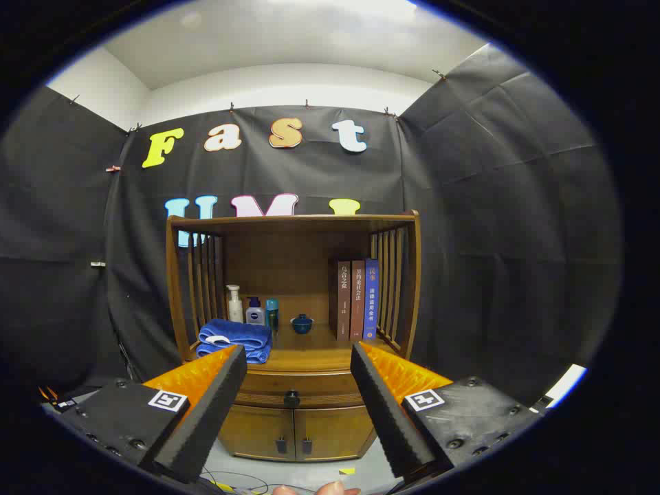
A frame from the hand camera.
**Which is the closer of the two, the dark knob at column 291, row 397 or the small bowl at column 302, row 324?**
the dark knob

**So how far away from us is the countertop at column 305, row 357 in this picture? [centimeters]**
51.2 centimeters

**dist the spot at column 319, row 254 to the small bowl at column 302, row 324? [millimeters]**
285 millimeters

